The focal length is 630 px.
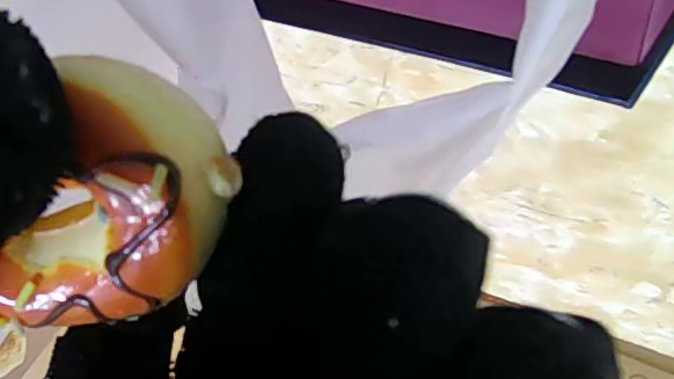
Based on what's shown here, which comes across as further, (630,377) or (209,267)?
(630,377)

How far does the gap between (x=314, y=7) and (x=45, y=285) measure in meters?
0.168

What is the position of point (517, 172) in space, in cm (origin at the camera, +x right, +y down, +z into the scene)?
(8.6, -0.7, 35.7)

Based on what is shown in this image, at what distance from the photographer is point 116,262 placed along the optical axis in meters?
0.086

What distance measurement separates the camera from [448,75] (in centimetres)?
32.4

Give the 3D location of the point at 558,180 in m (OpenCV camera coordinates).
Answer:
(0.104, -0.002, 0.352)

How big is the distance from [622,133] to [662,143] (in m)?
0.015

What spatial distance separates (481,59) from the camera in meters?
0.217

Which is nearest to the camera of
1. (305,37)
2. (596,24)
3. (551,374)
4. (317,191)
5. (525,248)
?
(551,374)

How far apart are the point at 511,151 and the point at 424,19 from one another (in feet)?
0.449

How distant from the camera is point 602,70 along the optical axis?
21.1 centimetres

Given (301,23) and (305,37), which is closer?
(301,23)

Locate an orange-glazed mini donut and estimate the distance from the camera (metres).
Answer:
[108, 214], 0.084 metres

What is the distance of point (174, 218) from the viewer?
8.9 centimetres

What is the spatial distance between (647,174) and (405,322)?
11.18 inches

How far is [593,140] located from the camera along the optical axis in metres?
0.327

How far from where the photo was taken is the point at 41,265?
0.272 ft

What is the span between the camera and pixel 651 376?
464 mm
